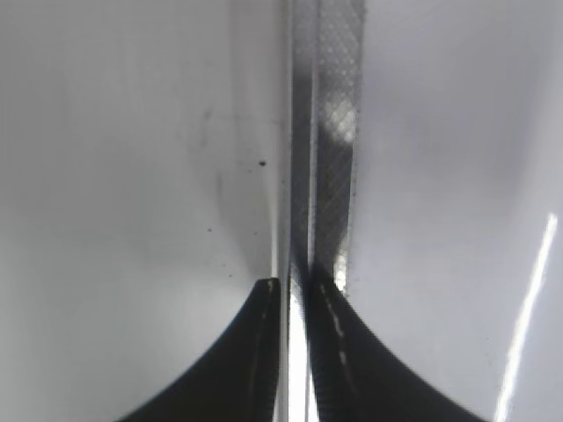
Q1. Less than 8 inches between the lens and the surface at column 69, row 297? Answer yes or no.
A1. yes

Q2. Less than 3 inches between the lens and the surface at column 8, row 370? Answer yes or no.
A2. no

Q3. Less than 8.2 inches between the lens and the surface at column 546, row 296? Answer yes or no.
A3. yes

Q4. Less than 2 inches between the lens and the surface at column 421, row 297? Answer yes or no.
A4. no

Q5. Less than 3 inches between the lens and the surface at column 551, row 152? Answer yes or no.
A5. no

Q6. Less than 10 inches between the lens and the surface at column 335, row 247? Answer yes or no.
A6. yes

